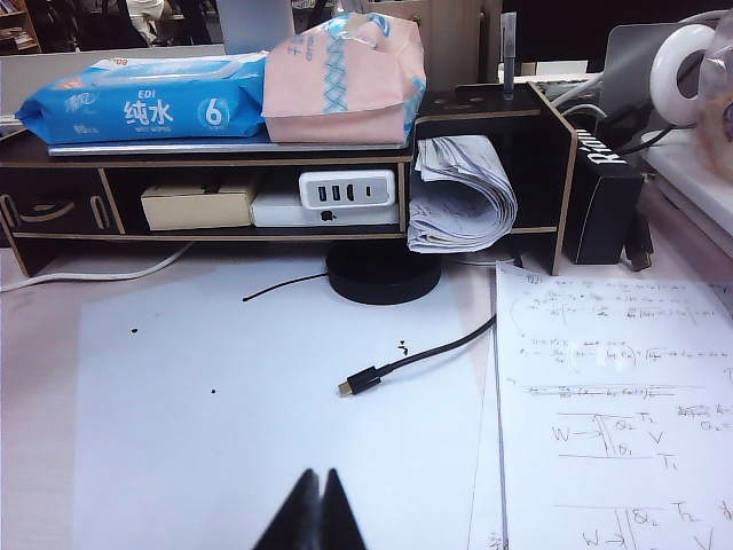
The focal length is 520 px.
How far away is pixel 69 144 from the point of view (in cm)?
42.9

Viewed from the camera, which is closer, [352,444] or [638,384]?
[352,444]

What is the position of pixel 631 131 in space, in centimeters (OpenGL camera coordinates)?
(28.7, 15.8, -58.1)

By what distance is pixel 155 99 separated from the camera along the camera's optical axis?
40.3 cm

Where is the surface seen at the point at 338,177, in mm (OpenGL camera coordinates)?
(-27, 76, -410)

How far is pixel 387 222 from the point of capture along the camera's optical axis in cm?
44.0

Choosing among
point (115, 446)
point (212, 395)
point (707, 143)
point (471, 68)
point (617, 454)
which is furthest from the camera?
point (471, 68)

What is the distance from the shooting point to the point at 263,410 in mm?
320

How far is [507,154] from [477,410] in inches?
11.83

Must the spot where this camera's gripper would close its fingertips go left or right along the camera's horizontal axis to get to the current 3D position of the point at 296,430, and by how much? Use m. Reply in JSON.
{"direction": "left", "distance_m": 0.036}

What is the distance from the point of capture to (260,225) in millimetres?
455

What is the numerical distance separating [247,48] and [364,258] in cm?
25.1

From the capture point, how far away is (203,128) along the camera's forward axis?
411mm

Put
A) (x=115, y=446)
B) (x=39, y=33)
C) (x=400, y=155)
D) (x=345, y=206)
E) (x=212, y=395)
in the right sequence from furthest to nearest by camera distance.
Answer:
(x=39, y=33) → (x=345, y=206) → (x=400, y=155) → (x=212, y=395) → (x=115, y=446)

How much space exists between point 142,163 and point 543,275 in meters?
0.339

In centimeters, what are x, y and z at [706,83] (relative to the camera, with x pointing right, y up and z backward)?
(28.0, 16.0, -43.9)

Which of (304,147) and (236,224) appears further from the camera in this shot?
(236,224)

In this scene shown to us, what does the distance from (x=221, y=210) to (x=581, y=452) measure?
32.8 centimetres

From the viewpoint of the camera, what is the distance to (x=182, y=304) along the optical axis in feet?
1.413

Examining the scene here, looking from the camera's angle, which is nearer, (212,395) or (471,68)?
(212,395)

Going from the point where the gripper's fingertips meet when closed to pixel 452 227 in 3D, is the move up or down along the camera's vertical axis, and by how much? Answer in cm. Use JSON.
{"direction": "up", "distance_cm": 7.2}

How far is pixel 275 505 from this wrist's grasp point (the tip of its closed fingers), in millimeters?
189

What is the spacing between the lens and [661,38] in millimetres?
556

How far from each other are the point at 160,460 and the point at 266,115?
9.33 inches

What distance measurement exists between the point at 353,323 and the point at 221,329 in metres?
0.100

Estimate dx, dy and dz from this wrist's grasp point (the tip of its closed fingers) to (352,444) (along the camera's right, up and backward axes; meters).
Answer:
(-0.003, -0.059, -0.198)

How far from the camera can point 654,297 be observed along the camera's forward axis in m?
0.404
